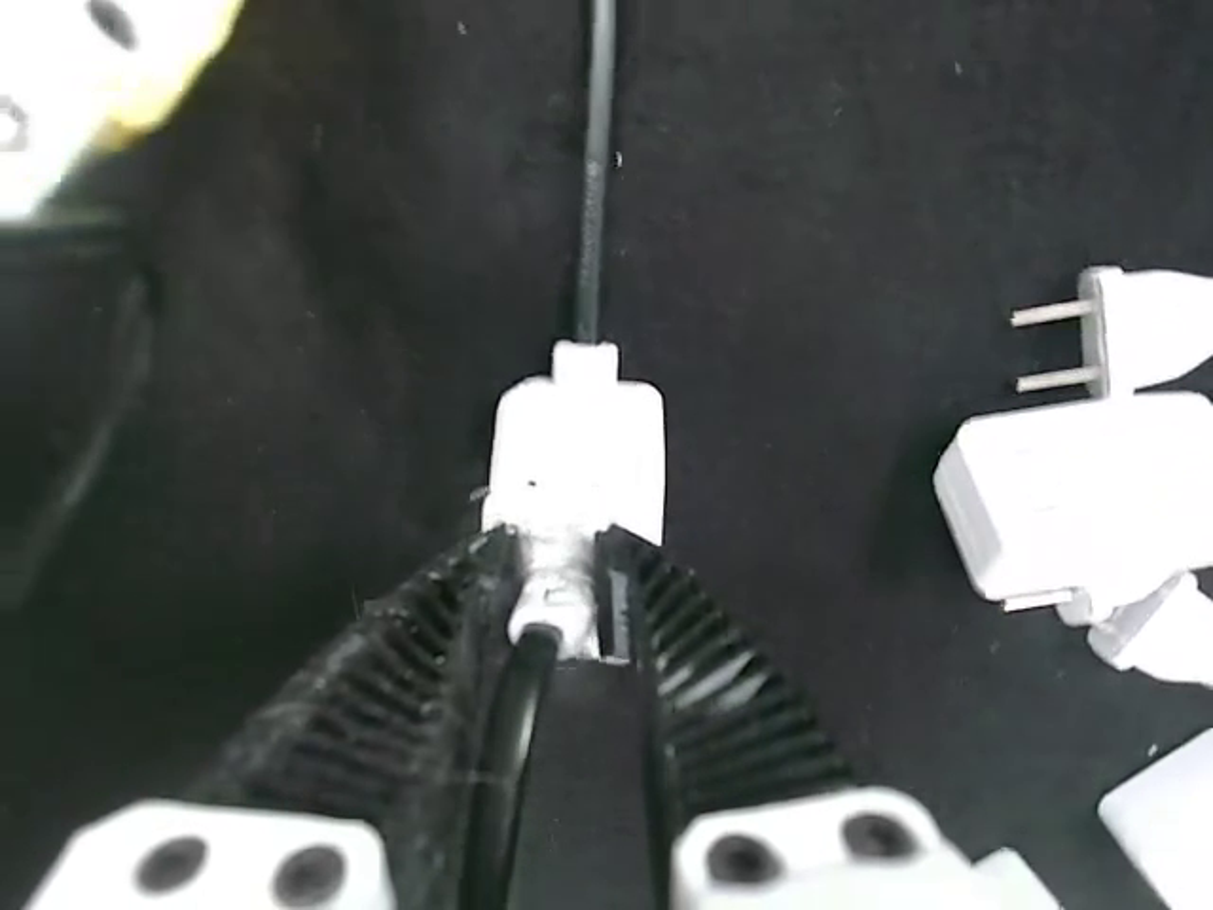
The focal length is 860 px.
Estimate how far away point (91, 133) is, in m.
0.132
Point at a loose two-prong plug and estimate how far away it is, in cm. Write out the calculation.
Pixel: (1134, 323)
Edges: (1111, 268), (1111, 397)
Apparent span = 397 - 268 = 129 px
Physical span ≈ 2.1 cm
Depth = focal length × physical span / apparent span = 860 × 2.1 / 129 = 14.0 cm
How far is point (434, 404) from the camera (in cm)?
15.0
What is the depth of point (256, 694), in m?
0.172
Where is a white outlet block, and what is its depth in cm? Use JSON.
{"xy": [1052, 497], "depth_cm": 13.8}
